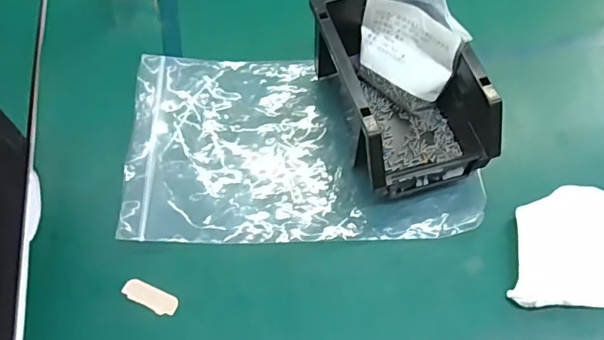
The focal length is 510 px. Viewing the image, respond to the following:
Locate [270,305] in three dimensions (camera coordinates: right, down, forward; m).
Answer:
(-0.022, 0.097, 0.359)

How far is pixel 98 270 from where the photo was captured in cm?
36.6

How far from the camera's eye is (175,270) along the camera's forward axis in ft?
1.222

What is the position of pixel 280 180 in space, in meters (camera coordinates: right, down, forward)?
(-0.017, 0.009, 0.411)

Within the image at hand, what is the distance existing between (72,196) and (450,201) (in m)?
0.295

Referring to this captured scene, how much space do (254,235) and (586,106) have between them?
307 millimetres

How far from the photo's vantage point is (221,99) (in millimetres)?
447

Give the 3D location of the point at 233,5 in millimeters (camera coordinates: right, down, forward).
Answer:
(-69, -165, 529)

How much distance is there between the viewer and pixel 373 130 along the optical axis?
0.349 m

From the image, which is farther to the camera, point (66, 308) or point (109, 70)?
point (109, 70)

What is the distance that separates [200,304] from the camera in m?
0.361

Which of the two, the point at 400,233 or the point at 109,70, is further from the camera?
the point at 109,70

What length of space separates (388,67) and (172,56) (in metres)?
0.195

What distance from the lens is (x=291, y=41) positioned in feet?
1.653

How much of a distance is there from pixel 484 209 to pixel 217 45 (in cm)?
28.5

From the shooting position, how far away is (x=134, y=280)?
1.203 ft

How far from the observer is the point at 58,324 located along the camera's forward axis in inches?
13.75

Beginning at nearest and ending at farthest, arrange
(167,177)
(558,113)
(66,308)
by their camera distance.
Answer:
1. (66,308)
2. (167,177)
3. (558,113)

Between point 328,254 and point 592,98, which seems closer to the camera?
point 328,254

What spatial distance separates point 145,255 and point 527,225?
28.1 centimetres

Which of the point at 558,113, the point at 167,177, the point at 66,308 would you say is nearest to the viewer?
the point at 66,308

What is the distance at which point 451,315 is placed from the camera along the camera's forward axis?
1.167 feet

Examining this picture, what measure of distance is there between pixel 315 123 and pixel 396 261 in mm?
138
